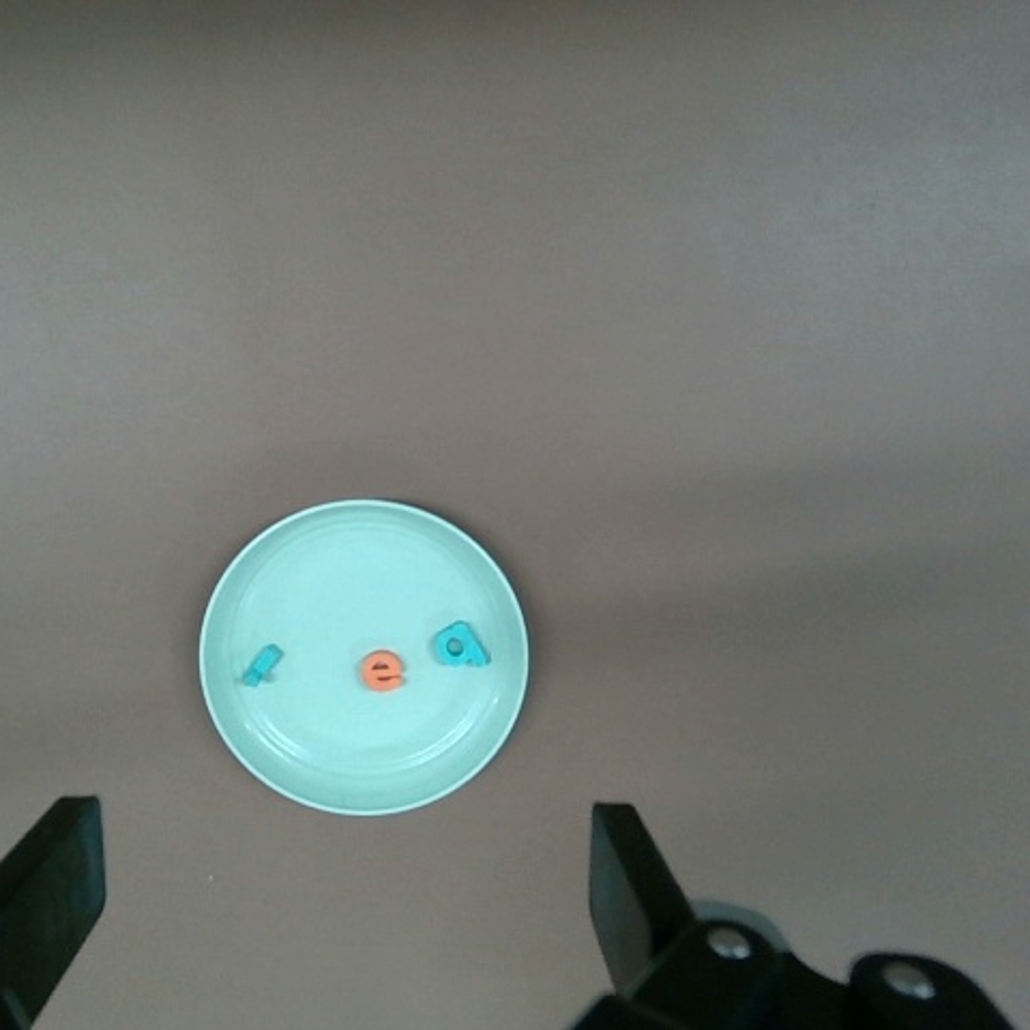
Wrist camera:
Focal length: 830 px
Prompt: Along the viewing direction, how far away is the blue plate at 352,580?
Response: approximately 51.3 cm

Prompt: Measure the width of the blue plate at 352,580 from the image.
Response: approximately 19.8 cm

